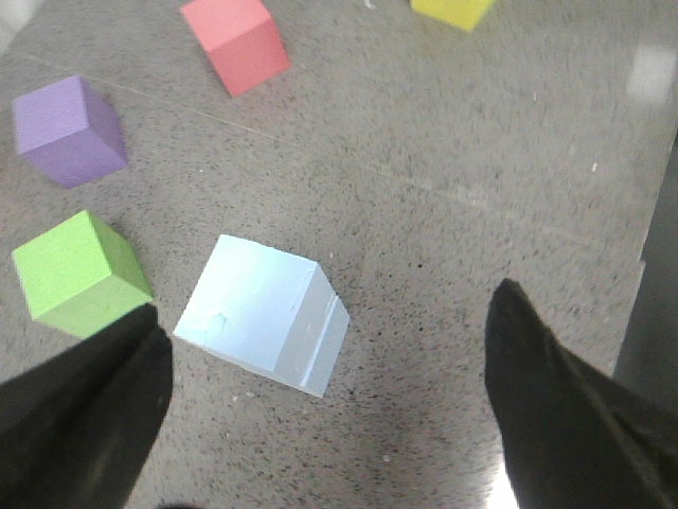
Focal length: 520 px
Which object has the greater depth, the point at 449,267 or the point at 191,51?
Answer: the point at 191,51
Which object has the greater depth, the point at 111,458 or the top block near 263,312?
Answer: the top block near 263,312
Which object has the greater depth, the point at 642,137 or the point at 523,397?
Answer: the point at 642,137
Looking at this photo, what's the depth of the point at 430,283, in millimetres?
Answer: about 382 millimetres
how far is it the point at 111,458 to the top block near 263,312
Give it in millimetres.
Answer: about 184 millimetres
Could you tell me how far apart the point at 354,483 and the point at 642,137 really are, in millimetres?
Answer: about 330 millimetres
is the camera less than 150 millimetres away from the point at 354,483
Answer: no
